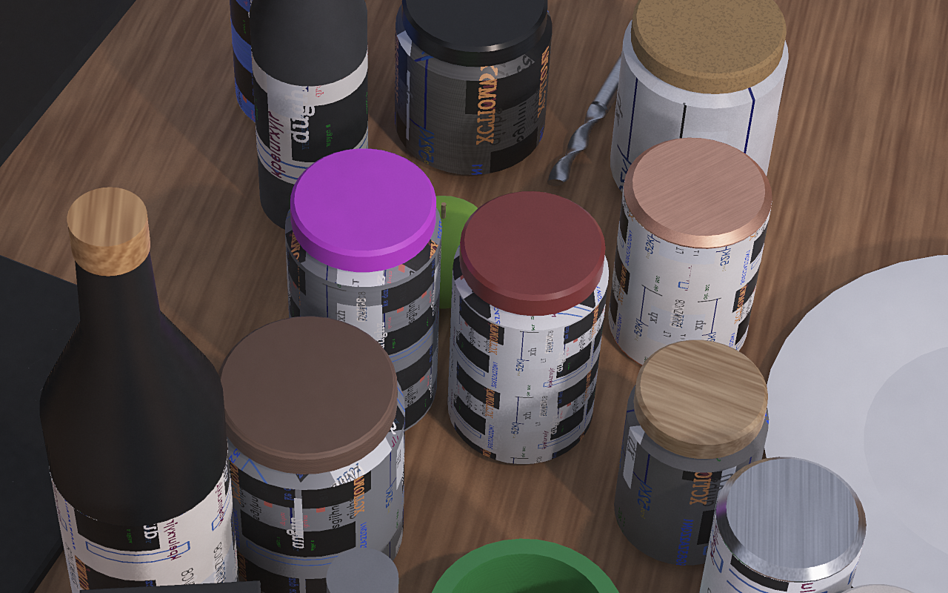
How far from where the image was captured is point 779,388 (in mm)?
1208

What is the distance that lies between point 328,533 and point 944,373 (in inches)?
13.92

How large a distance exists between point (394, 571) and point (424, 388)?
216 millimetres

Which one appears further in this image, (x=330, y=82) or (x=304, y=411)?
(x=330, y=82)

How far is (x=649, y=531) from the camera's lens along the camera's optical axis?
3.719ft

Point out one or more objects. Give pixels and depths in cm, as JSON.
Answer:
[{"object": "jar", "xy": [371, 259], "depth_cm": 108.5}]

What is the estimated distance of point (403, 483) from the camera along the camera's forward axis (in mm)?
1118

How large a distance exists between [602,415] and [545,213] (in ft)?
0.457

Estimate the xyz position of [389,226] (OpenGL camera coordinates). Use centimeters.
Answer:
(-3.9, 3.3, -109.2)

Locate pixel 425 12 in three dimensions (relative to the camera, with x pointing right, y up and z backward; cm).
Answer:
(-2.6, 15.1, -125.4)

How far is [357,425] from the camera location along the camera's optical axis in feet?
3.449

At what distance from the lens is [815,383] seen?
1213 mm

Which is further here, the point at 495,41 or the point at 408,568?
the point at 495,41

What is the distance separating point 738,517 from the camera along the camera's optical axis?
1.024m

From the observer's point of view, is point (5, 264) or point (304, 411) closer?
point (304, 411)

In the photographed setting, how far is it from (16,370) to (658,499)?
1.116ft

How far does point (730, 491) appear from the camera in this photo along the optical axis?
1.033 meters

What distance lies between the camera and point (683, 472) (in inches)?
42.82
